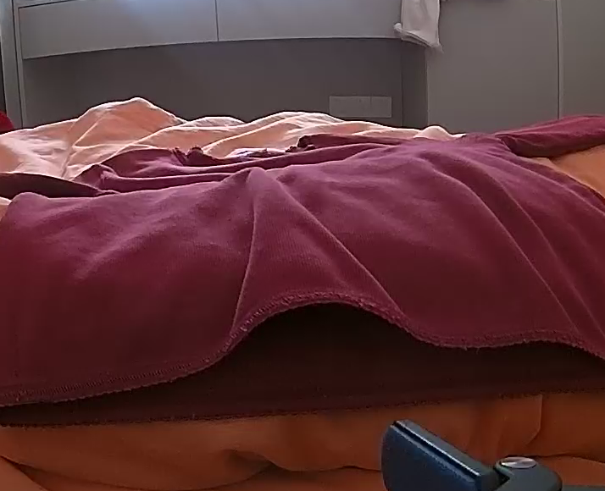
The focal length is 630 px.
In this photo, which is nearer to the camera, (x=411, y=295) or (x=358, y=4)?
(x=411, y=295)

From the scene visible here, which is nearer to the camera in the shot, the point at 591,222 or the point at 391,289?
the point at 391,289

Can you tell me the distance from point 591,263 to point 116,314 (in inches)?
8.28

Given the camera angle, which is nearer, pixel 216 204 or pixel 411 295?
pixel 411 295

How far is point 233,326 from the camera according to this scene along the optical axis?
0.736 ft

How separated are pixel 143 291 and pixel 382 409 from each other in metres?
0.106

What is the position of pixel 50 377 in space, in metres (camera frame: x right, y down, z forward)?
(-0.095, 0.051, 0.225)

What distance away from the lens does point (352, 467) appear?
27.5 cm

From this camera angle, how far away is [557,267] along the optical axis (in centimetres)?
26.4

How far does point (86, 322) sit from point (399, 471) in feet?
0.482

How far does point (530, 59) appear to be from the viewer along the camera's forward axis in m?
1.963

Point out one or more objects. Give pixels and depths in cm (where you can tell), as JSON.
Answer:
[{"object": "dark red long-sleeved shirt", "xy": [306, 249], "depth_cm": 25.1}, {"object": "grey window bench", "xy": [255, 16]}]

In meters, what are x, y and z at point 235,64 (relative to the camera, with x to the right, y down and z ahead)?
(-0.243, -0.698, 2.385)

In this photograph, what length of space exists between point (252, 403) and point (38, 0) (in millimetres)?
2108

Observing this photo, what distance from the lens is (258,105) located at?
2.470m

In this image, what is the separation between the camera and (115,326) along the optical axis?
233 millimetres

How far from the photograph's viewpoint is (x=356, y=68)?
95.78 inches

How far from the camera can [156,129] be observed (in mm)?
933
